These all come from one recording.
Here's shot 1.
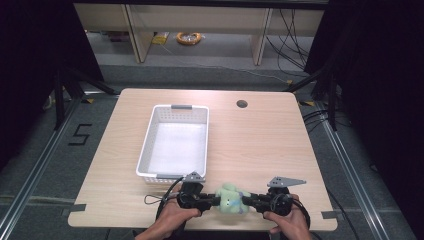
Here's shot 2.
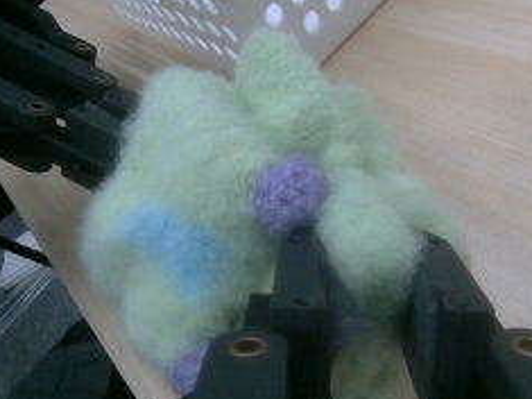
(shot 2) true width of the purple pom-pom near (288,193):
14 mm
